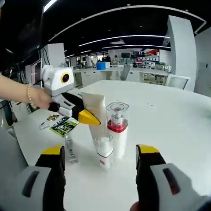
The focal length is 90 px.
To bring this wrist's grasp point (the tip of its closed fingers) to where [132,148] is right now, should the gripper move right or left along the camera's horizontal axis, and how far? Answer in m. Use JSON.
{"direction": "right", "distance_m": 0.083}

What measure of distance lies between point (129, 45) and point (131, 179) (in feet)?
21.00

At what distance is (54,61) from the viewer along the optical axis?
3.71 metres

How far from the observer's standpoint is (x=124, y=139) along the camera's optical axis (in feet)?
0.66

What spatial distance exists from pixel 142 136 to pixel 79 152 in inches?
8.86

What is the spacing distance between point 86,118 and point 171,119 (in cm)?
40.5

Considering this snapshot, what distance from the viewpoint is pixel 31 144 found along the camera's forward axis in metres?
0.27

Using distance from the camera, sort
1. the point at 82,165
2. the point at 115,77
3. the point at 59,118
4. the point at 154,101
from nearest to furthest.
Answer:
the point at 82,165 → the point at 59,118 → the point at 154,101 → the point at 115,77

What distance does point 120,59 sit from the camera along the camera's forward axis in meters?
5.17

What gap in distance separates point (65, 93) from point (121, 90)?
1.979 ft

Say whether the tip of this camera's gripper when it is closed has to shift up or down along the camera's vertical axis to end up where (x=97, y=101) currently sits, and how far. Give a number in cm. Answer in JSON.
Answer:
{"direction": "up", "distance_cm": 6.4}

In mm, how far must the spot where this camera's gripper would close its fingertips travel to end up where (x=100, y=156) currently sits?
67

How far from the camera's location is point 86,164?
0.726ft

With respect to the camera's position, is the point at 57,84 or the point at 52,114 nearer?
the point at 57,84

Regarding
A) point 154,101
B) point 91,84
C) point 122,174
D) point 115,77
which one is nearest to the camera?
point 122,174

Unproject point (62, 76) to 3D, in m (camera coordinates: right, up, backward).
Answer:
(-0.101, 0.071, -0.197)

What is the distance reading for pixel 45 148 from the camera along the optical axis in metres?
0.27

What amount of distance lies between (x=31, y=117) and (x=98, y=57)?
5.81m

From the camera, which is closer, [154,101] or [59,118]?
[59,118]

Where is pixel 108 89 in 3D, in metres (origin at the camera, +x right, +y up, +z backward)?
(0.030, 0.139, -0.819)

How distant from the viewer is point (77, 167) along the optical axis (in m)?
0.21

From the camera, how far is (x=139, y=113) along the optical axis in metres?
0.44

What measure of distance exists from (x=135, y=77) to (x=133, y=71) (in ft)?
0.57

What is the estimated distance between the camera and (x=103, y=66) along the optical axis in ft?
9.18

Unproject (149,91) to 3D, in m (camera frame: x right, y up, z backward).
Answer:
(0.373, 0.117, -0.719)

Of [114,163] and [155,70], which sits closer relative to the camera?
[114,163]

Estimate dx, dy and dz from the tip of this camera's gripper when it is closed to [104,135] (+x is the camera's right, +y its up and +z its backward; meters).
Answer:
(-0.006, -0.003, -0.043)
